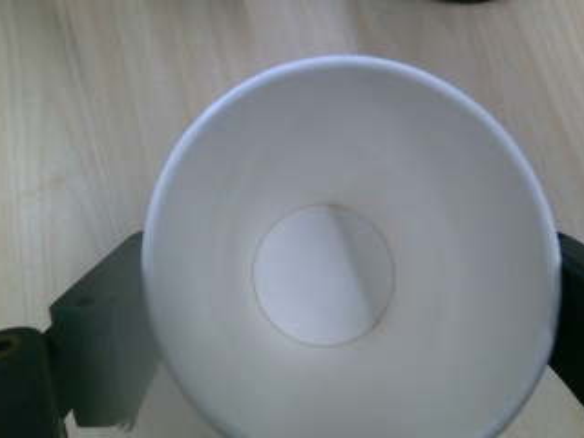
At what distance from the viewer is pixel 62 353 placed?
6.4 cm

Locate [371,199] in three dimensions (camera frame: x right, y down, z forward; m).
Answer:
(0.027, -0.007, 0.134)

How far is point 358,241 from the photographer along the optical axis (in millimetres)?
157

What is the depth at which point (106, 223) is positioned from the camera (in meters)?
0.169

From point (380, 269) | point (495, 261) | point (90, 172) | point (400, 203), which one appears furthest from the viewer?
point (90, 172)

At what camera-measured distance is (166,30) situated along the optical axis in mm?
187

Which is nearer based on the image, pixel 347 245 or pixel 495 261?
pixel 495 261

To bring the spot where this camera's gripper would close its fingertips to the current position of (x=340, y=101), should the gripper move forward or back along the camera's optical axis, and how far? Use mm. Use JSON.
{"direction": "back", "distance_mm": 26}

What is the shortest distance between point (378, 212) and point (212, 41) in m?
0.115

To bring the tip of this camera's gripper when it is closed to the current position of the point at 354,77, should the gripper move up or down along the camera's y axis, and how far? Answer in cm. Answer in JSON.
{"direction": "up", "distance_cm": 3.5}

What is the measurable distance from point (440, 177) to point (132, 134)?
0.453 feet

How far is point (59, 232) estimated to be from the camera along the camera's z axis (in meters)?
0.169

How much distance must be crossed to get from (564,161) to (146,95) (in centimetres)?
18.8

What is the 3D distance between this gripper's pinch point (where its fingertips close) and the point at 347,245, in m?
0.047

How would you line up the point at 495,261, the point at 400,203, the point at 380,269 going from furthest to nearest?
the point at 380,269, the point at 400,203, the point at 495,261

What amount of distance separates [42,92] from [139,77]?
0.143 ft

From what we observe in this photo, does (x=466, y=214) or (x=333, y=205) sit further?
(x=333, y=205)

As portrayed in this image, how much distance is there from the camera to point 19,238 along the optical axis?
16.9 centimetres

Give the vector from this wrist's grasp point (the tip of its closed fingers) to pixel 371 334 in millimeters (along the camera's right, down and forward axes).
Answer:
(15, 35, 27)

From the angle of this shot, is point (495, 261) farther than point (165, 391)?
No

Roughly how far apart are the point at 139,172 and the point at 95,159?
0.020 meters

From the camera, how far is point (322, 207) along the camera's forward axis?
160 millimetres

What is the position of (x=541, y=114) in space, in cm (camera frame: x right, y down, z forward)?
(11.3, -4.7, 17.4)

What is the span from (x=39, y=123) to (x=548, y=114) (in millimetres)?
228

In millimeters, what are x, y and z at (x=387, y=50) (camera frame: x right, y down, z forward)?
(45, -79, 182)

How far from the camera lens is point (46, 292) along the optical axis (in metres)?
0.164

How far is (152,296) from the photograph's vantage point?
71 mm
